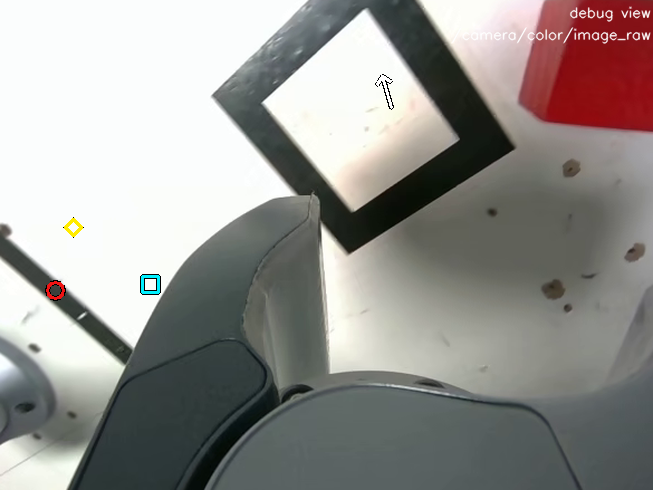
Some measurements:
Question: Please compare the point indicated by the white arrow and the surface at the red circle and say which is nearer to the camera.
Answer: I'd say the point indicated by the white arrow.

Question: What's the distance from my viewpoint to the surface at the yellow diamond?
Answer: Somewhere near 25.6 cm.

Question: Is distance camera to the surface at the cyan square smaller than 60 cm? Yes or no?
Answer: Yes.

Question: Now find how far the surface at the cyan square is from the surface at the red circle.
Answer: I'd say 7.3 cm.

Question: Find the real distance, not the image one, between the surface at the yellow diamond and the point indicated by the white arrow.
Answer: Just about 19.9 cm.

